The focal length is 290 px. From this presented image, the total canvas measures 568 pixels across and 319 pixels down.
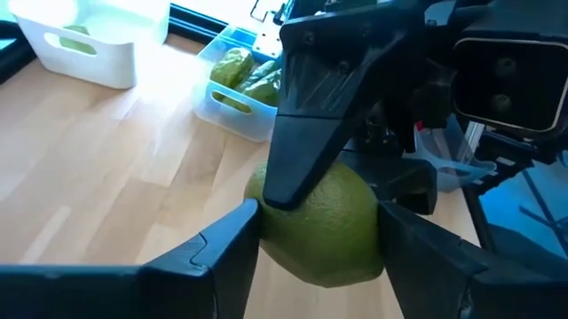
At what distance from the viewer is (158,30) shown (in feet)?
1.498

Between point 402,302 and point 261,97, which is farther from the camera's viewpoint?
point 261,97

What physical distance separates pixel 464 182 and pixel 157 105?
0.496 metres

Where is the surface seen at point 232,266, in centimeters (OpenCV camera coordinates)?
(-1.4, 2.7, 7.4)

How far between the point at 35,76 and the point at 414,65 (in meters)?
0.474

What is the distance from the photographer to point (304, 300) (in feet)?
1.041

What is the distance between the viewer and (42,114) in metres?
0.351

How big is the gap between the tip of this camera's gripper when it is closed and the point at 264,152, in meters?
0.320

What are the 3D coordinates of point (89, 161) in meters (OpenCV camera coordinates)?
(-0.232, -0.001, 0.335)

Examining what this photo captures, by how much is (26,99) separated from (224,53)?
0.272 meters

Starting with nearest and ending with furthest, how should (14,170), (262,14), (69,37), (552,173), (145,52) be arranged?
(14,170)
(69,37)
(145,52)
(262,14)
(552,173)

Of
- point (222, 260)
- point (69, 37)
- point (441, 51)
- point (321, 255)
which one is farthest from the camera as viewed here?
point (69, 37)

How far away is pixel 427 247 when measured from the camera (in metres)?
0.068

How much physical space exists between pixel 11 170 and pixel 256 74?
0.325 metres

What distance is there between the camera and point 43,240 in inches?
10.82

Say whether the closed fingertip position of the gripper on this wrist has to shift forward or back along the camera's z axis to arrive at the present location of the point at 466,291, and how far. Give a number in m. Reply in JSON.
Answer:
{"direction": "back", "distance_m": 0.056}

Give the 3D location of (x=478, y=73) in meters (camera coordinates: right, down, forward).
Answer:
(0.090, -0.042, 0.134)

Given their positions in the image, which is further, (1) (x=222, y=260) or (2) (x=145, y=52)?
(2) (x=145, y=52)

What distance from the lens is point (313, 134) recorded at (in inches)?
3.90

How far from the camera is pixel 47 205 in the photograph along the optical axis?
293 mm

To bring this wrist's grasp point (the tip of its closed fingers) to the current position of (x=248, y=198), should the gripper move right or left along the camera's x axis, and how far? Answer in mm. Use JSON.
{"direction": "left", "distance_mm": 24}

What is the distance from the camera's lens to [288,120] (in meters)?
0.106

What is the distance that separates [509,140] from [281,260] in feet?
2.446

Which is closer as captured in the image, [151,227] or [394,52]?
[394,52]

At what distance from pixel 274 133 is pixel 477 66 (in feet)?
0.338

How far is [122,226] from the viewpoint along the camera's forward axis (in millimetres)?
304

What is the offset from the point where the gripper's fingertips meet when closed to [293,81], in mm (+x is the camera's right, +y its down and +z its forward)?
(-7, -51, 5)
